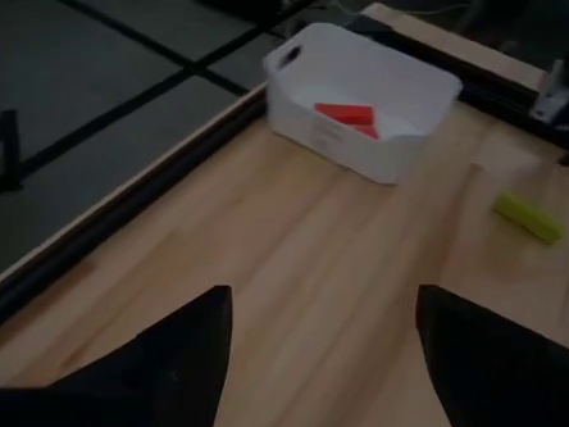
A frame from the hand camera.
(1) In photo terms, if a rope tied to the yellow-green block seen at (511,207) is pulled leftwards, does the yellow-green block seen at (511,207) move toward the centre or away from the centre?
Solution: toward the centre
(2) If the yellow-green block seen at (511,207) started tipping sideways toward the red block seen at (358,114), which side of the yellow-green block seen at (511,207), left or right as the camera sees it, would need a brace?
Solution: left
